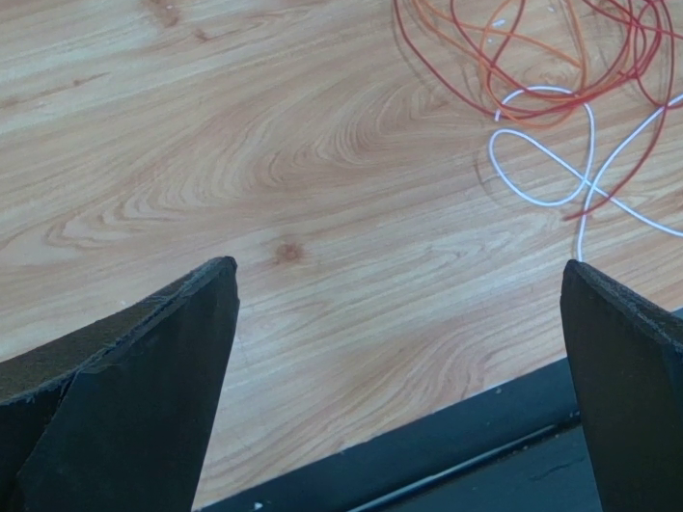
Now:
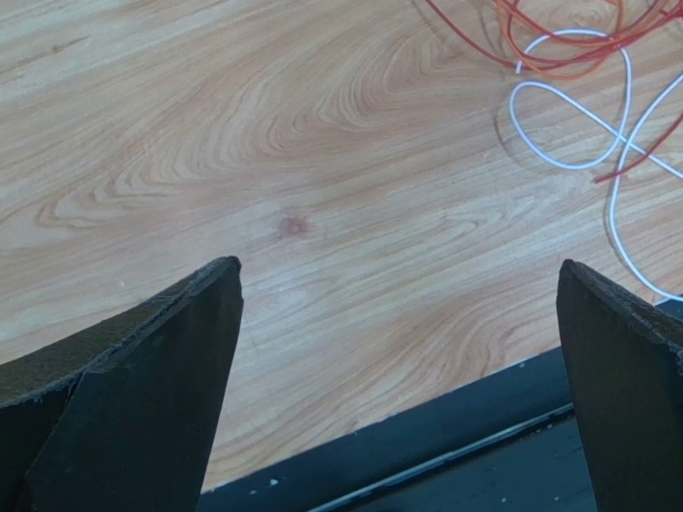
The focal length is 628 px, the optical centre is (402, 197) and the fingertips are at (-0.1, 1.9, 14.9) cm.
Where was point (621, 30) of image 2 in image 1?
[585, 88]
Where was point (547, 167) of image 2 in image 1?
[522, 205]
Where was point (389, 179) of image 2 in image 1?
[379, 212]
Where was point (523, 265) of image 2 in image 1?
[500, 294]
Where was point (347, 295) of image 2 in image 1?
[338, 318]
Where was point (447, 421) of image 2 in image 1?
[427, 444]
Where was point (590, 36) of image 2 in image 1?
[558, 92]
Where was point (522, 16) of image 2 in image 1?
[500, 73]
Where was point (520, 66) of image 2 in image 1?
[499, 115]
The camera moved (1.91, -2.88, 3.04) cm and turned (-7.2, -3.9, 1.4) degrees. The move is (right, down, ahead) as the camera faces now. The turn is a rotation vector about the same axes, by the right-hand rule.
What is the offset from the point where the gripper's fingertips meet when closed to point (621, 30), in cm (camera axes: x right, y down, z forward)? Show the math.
Match in image 1: (585, 88)
Lens distortion: small
Corrected for the turn = (585, 88) rotated by (7.2, 3.9, -1.4) degrees = (635, -4)
Disparity in y = -4 - 30 = -34 px
Pixels from centre = -4 - 197 = -201 px
Depth = (focal length * move down - pixels from centre * move ahead) / disparity = (628 * (-2.88) - (-201) * 3.04) / (-34) = (-1808.64 - (-611.04)) / (-34) = -1197.6 / (-34) = 35.2 cm
Right of the camera = (x - centre x) * depth / focal length = (621 - 402) * 35.2 / 628 = 12.3 cm
Down from the camera = (y - centre y) * depth / focal length = (30 - 197) * 35.2 / 628 = -9.4 cm
Offset = (right, down, depth) - fingertips = (12.3, -9.4, 35.2) - (-0.1, 1.9, 14.9) = (12.4, -11.3, 20.3) cm
Would the fingertips close on that exact spot? no
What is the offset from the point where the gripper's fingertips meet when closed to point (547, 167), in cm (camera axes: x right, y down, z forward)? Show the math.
Match in image 1: (522, 205)
Lens distortion: small
Corrected for the turn = (522, 205) rotated by (7.2, 3.9, -1.4) degrees = (567, 122)
Disparity in y = 122 - 167 = -45 px
Pixels from centre = 122 - 197 = -75 px
Depth = (focal length * move down - pixels from centre * move ahead) / disparity = (628 * (-2.88) - (-75) * 3.04) / (-45) = (-1808.64 - (-228)) / (-45) = -1580.64 / (-45) = 35.1 cm
Right of the camera = (x - centre x) * depth / focal length = (547 - 402) * 35.1 / 628 = 8.1 cm
Down from the camera = (y - centre y) * depth / focal length = (167 - 197) * 35.1 / 628 = -1.7 cm
Offset = (right, down, depth) - fingertips = (8.1, -1.7, 35.1) - (-0.1, 1.9, 14.9) = (8.2, -3.6, 20.2) cm
Would the fingertips close on that exact spot? no
